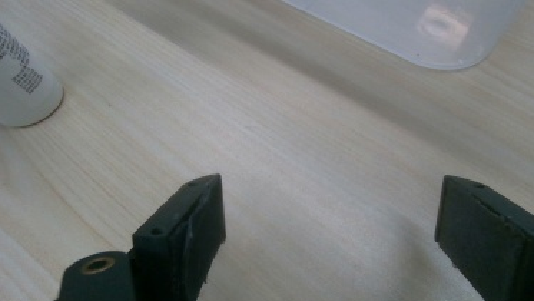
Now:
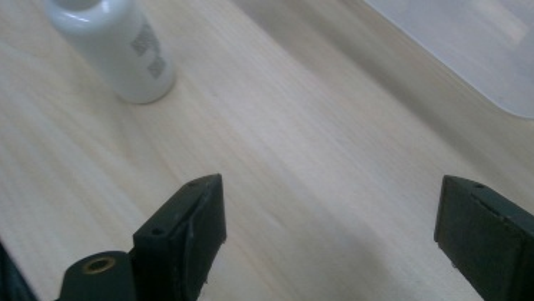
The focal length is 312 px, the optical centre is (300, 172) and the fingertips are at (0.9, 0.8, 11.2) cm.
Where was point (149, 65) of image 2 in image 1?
[15, 76]
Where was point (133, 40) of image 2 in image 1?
out of view
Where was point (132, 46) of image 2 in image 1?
out of view
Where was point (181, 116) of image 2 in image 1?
[70, 132]
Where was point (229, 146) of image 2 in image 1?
[125, 154]
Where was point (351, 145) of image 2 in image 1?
[262, 129]
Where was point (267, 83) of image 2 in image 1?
[165, 84]
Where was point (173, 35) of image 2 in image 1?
[64, 54]
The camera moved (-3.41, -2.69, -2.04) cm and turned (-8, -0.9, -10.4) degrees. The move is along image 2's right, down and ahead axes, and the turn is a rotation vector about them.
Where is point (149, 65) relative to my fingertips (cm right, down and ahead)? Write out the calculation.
Same point in image 1: (15, 76)
Lens distortion: small
With the camera's turn undone = (15, 76) rotated by (8, 0.9, 10.4) degrees = (32, -26)
Shift in x = 32 - 149 = -117 px
Pixels from centre = 32 - 300 = -268 px
Depth = (focal length * move right - pixels from centre * move ahead) / shift = (312 * (-3.41) - (-268) * (-2.04)) / (-117) = (-1063.92 - 546.72) / (-117) = -1610.64 / (-117) = 13.8 cm
Right of the camera = (x - centre x) * depth / focal length = (149 - 300) * 13.8 / 312 = -6.7 cm
Down from the camera = (y - centre y) * depth / focal length = (65 - 172) * 13.8 / 312 = -4.7 cm
Offset = (right, down, depth) - fingertips = (-6.7, -4.7, 13.8) - (0.9, 0.8, 11.2) = (-7.6, -5.5, 2.6) cm
Would closing now pinch that exact spot? no
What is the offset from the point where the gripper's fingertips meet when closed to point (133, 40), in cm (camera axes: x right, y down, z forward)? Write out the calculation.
Same point in image 1: out of view, so can't triangulate
Depth by eye ~ 12.3 cm
Right of the camera ~ -6.7 cm
Down from the camera ~ -5.3 cm
Offset = (right, down, depth) - fingertips = (-6.7, -5.3, 12.3) - (0.9, 0.8, 11.2) = (-7.6, -6.1, 1.1) cm
Would closing now pinch that exact spot? no
